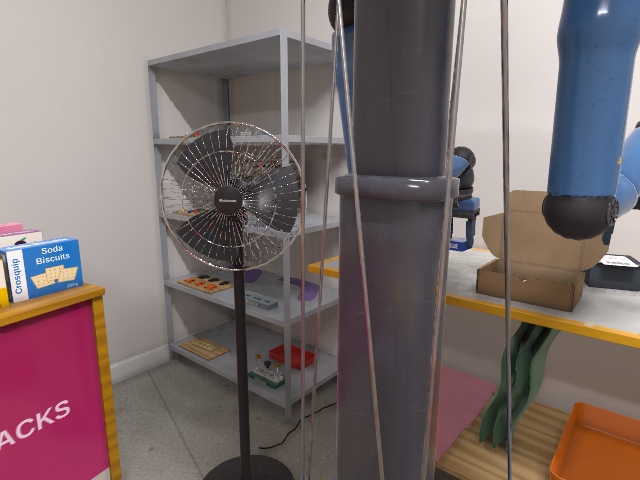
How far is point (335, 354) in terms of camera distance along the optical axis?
2182mm

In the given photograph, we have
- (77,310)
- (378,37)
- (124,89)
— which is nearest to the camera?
(378,37)

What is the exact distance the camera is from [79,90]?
1802 mm

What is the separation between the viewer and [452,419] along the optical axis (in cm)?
141.5

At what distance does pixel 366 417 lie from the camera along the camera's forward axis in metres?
0.665

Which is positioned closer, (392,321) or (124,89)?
(392,321)

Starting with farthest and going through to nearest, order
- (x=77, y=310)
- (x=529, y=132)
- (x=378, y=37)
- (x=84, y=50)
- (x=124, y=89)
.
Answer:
(x=124, y=89) > (x=84, y=50) > (x=529, y=132) > (x=77, y=310) > (x=378, y=37)

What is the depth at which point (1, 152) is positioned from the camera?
1621mm

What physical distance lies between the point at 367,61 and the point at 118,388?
2030 millimetres

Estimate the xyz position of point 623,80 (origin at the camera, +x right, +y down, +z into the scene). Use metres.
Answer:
(0.411, -0.216, 0.573)

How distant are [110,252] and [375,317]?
173.9 cm

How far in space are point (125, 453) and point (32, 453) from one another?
1.475ft

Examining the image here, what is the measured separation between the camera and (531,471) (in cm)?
119.3

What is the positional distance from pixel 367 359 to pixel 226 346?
5.773 feet

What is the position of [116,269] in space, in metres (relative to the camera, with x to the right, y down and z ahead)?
(-0.974, 0.141, 2.028)

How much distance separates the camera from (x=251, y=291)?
2.042 m

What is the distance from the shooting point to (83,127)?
1833mm

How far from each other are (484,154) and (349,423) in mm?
1210

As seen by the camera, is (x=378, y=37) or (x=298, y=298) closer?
(x=378, y=37)

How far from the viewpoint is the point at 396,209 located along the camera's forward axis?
0.576 meters

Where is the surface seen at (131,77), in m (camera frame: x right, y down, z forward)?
(-0.874, -0.754, 1.965)

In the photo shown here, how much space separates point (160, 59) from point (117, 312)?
1.210 meters
